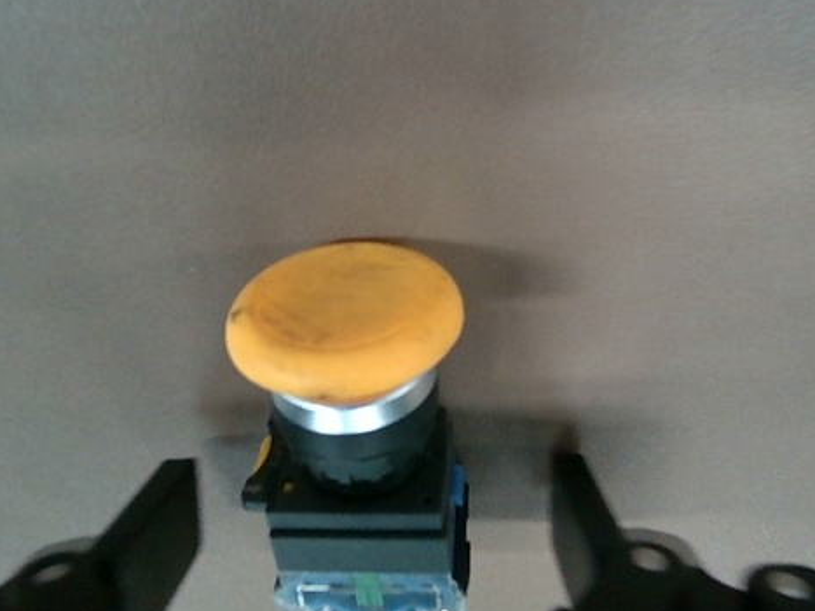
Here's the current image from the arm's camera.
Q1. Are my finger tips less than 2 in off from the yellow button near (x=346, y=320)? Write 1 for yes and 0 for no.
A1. 0

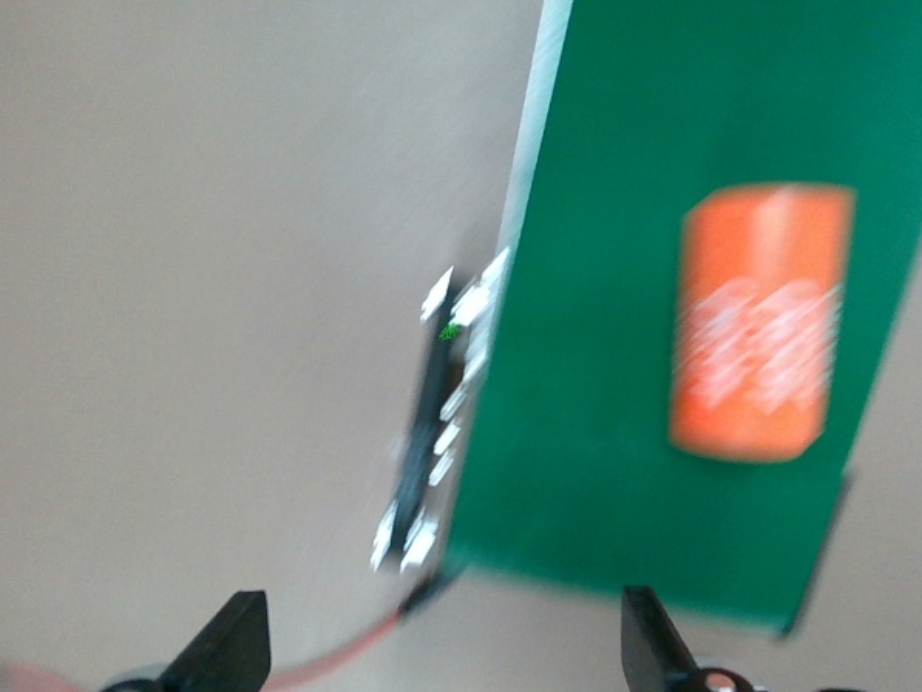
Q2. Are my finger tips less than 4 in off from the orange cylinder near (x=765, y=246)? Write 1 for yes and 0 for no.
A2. 0

